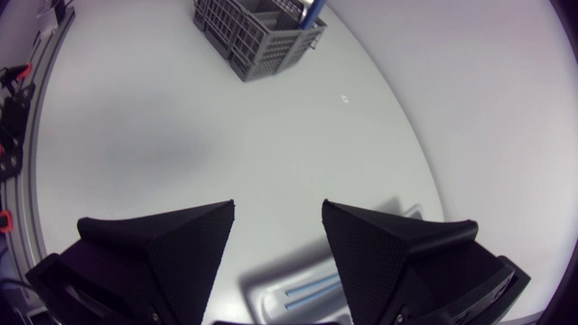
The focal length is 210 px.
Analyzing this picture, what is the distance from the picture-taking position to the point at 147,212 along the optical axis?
204 millimetres

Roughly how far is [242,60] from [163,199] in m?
0.23

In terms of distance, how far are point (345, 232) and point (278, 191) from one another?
0.684ft

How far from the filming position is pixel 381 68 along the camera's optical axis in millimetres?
592

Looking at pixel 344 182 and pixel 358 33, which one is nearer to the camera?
pixel 344 182

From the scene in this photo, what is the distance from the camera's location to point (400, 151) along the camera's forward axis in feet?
1.53

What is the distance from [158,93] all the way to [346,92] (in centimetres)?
38.8

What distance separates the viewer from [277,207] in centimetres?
28.0

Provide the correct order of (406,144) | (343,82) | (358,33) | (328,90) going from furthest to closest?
(358,33)
(406,144)
(343,82)
(328,90)

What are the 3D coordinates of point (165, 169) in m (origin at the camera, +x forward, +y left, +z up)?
(0.232, 0.147, -0.022)

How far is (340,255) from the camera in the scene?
9.0 centimetres

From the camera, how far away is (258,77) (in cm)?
33.9

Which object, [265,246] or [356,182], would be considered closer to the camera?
[265,246]

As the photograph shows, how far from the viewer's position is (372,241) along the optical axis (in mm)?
63

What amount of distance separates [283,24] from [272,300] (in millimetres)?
413

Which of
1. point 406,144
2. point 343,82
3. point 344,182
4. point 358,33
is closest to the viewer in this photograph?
point 344,182

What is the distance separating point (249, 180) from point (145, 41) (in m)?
0.32

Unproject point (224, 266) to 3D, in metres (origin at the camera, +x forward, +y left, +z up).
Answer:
(0.220, 0.070, -0.142)

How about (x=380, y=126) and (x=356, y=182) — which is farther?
(x=380, y=126)

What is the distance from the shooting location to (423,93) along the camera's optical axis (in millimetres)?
496

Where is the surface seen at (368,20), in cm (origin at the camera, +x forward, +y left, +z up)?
(56.3, -30.5, 46.1)

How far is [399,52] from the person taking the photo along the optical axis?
0.52 m

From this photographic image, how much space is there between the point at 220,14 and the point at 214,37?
5.7 cm
